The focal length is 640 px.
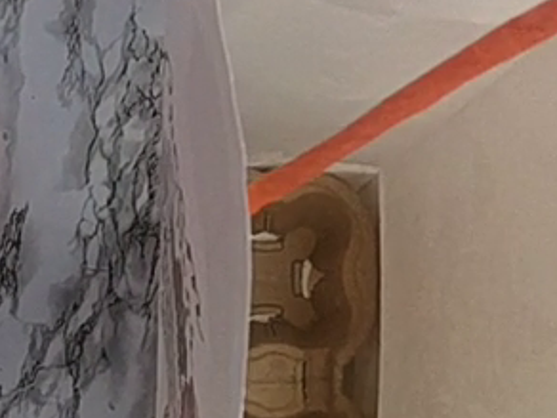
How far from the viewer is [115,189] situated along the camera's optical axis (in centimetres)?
40.0

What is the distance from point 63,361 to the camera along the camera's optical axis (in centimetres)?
38.1

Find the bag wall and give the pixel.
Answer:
[203,174]

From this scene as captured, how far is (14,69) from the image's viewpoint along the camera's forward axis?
0.431m

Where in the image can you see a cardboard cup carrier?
[308,382]

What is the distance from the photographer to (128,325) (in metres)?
0.380

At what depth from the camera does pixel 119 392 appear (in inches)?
14.67

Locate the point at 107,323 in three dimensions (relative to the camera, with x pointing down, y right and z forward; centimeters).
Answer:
(7.1, -10.4, 38.3)

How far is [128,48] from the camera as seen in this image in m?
0.419

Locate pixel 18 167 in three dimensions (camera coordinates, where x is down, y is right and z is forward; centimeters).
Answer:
(-2.9, -17.7, 41.4)

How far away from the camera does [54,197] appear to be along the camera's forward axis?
40.5 centimetres

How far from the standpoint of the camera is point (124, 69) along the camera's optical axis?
1.366 feet
